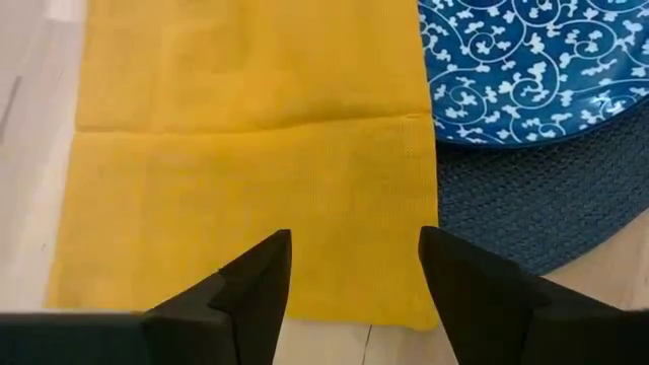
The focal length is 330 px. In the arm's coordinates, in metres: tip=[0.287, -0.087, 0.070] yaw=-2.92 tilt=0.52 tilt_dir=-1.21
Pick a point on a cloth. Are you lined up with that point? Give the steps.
Cloth: pixel (254, 153)
Spot straight below the gripper: (356, 241)
Offset right in the picture: about -0.059 m
Offset up in the picture: about 0.051 m
Picture right, in the arm's axes = (cos(yaw), sin(yaw)) = (cos(-2.92), sin(-2.92)) = (-0.976, -0.220)
Picture up, in the arm's axes = (-sin(yaw), cos(yaw)) = (0.220, -0.976)
Move = offset right * picture right + offset up * picture up = -0.059 * (-0.976, -0.220) + 0.051 * (0.220, -0.976) = (0.069, -0.037) m
Target = tip + move = (0.287, -0.087) + (0.069, -0.037) = (0.356, -0.124) m
Length of the move = sqrt(0.069^2 + (-0.037)^2) = 0.078 m
Lined up (within 0.02 m)? 0.078 >= 0.02, so no
